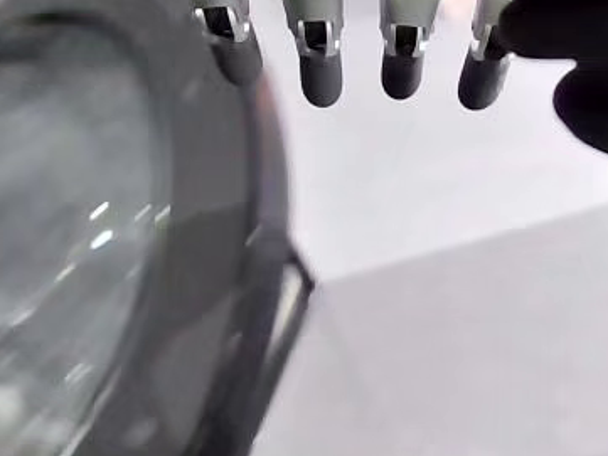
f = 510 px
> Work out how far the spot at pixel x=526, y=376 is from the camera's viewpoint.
37.6 inches
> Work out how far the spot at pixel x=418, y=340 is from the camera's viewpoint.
46.9 inches
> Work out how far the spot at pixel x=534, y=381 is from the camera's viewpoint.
37.0 inches
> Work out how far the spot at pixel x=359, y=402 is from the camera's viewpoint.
43.7 inches
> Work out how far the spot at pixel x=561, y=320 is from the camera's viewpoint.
40.8 inches
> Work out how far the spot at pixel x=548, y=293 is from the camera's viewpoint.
44.4 inches
